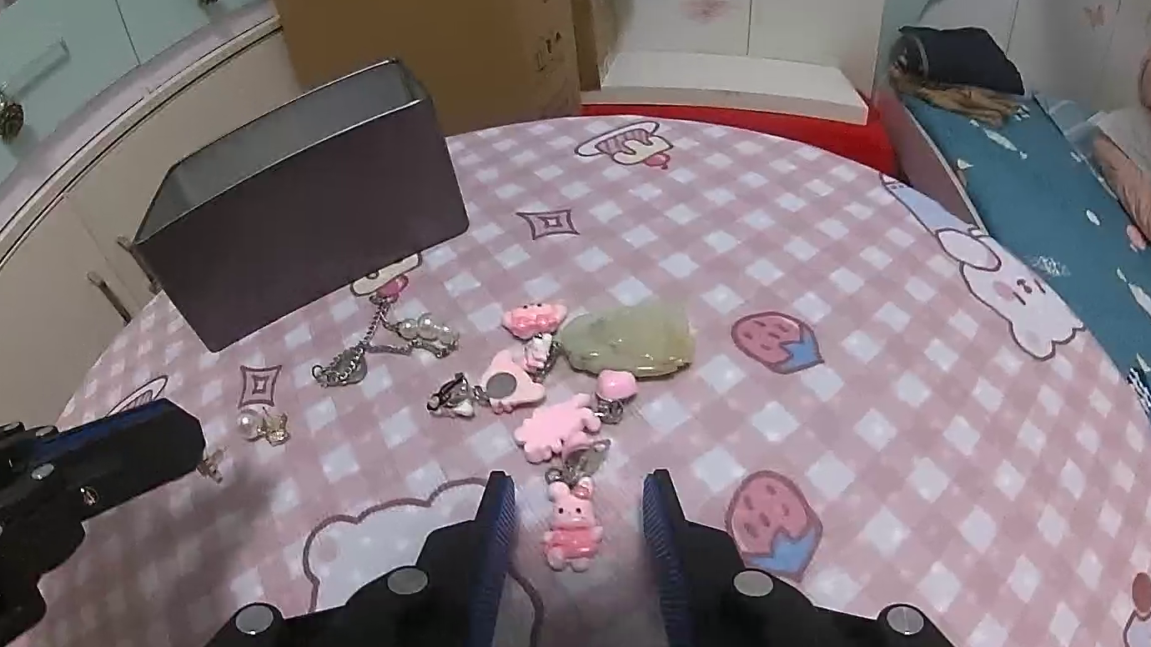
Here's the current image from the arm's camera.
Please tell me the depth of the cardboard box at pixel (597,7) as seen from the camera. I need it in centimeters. around 99 centimeters
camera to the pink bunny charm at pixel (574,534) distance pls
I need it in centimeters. around 13 centimeters
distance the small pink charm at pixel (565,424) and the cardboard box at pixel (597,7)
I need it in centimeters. around 118 centimeters
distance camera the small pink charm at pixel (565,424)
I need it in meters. around 0.15 meters
